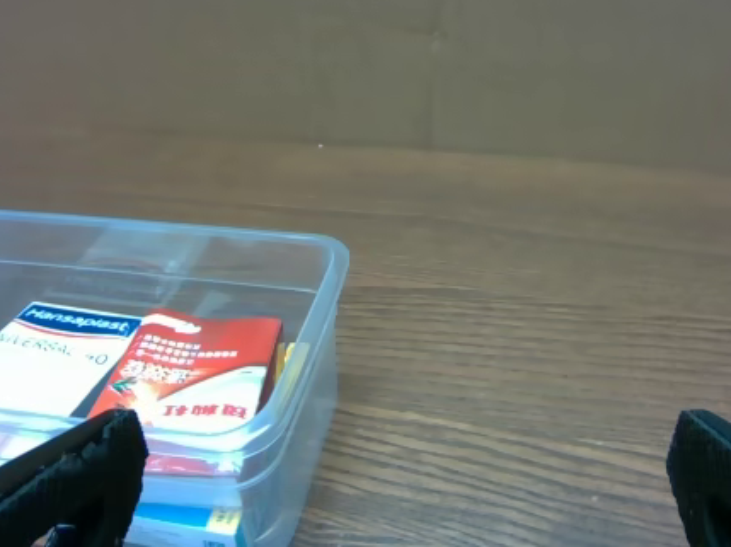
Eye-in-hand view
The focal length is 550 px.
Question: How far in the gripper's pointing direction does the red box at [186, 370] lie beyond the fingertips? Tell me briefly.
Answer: The approach-axis offset between the TCP and the red box at [186, 370] is 13.3 cm.

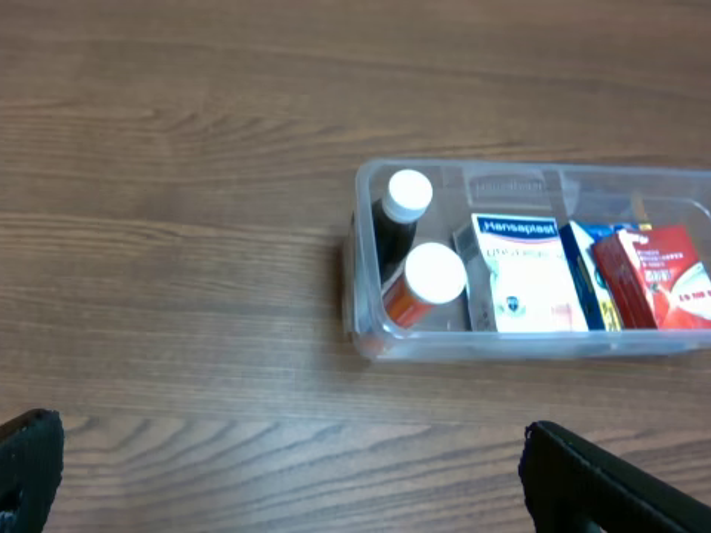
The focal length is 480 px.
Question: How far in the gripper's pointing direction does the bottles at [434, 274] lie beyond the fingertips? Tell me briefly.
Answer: The approach-axis offset between the TCP and the bottles at [434, 274] is 16.3 cm.

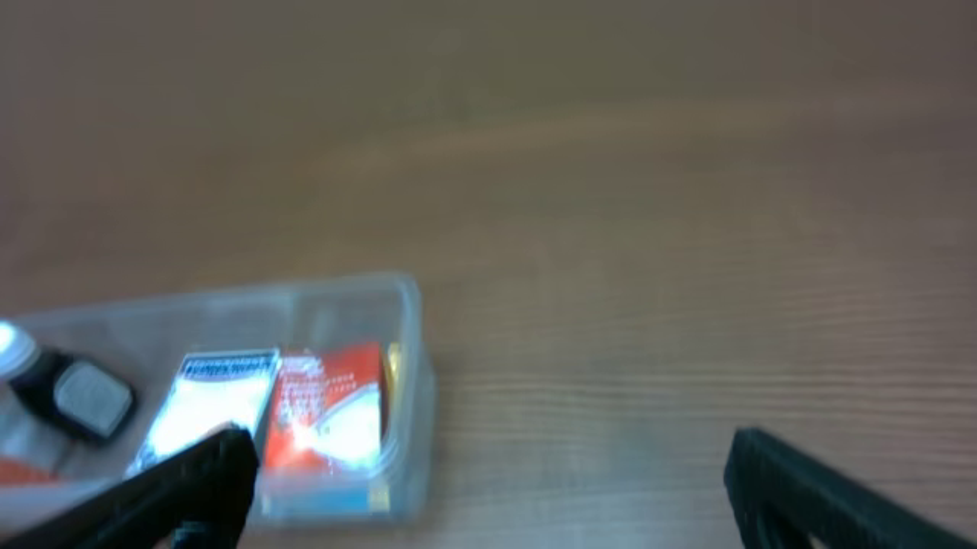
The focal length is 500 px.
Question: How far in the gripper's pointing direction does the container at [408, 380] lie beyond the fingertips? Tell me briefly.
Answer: The approach-axis offset between the TCP and the container at [408, 380] is 16.0 cm.

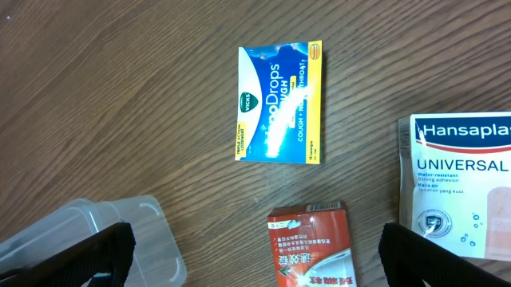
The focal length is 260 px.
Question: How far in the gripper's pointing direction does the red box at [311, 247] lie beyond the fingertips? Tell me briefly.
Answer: The approach-axis offset between the TCP and the red box at [311, 247] is 9.6 cm.

